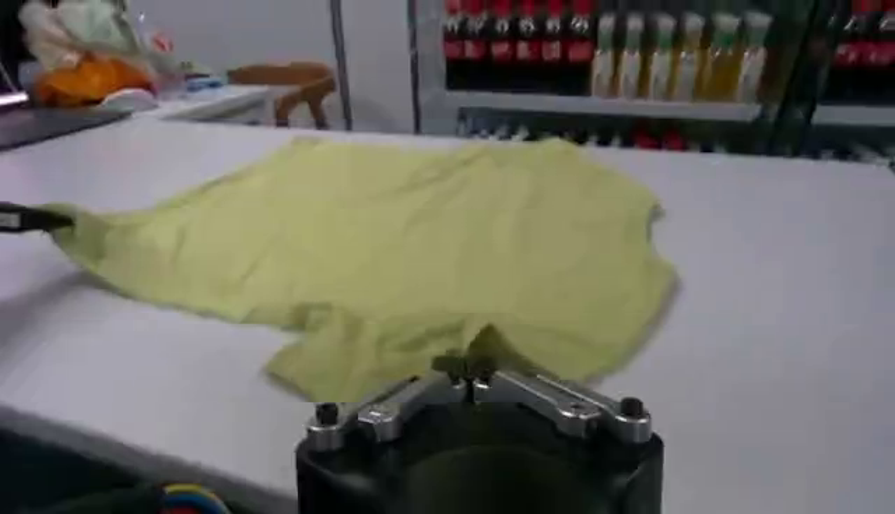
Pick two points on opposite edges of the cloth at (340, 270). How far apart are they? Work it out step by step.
Physical size ≈ 47.8 cm
Opposite edges: (88, 270), (671, 270)
Size in pixels = 671 - 88 = 583 px
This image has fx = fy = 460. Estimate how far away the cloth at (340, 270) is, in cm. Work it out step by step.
Depth = focal length · physical size / size in pixels = 460 · 47.8 / 583 = 37.7 cm
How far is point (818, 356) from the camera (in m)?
0.28
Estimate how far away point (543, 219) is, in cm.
45.4
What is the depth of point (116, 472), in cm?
24.7
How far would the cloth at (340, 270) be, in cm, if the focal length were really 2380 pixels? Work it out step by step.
Depth = focal length · physical size / size in pixels = 2380 · 47.8 / 583 = 195.1 cm
